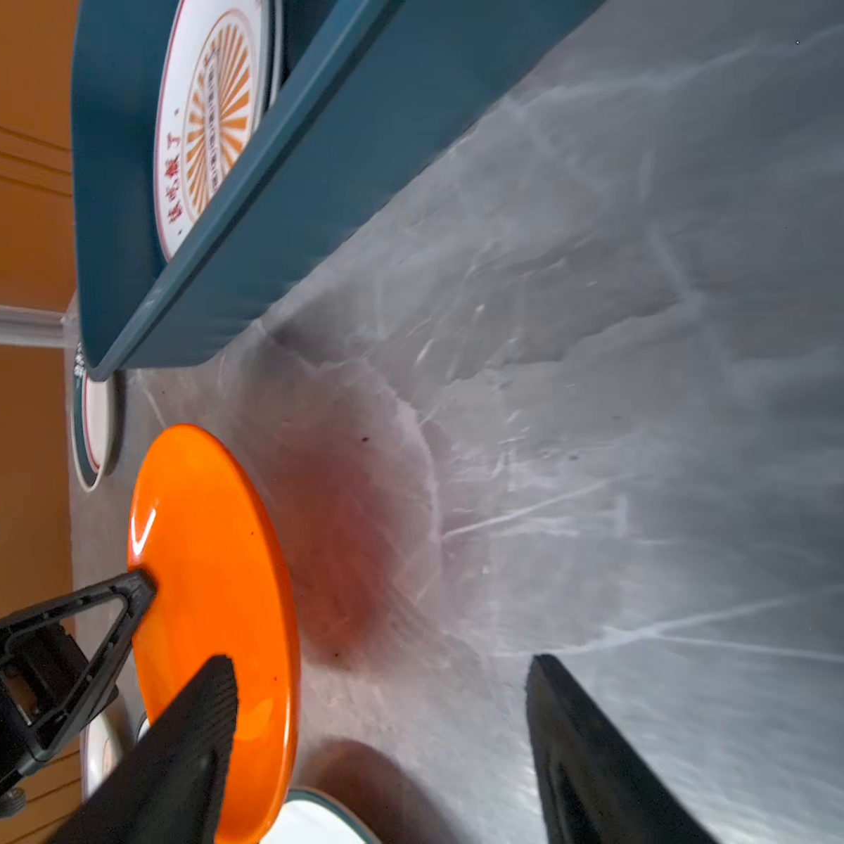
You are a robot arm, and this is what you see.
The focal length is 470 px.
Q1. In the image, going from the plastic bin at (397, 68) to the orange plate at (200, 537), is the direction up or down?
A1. down

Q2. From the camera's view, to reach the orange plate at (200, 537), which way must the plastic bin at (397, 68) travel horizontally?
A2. left

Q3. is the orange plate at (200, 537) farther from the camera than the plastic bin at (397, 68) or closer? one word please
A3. farther

